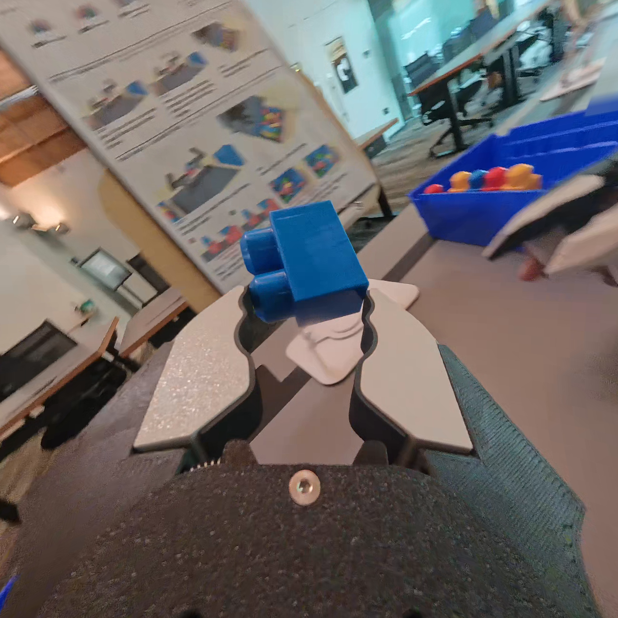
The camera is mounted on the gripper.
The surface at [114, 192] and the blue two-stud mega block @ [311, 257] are 30.5 centimetres apart.
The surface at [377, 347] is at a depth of 8.9 centimetres.
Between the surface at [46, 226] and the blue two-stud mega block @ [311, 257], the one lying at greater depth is the surface at [46, 226].
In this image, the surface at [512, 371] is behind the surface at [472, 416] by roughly 19.7 centimetres.
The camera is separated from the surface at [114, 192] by 30.3 centimetres.
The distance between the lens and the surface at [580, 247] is 15.3 centimetres.
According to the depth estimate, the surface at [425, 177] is 284.5 centimetres from the camera.
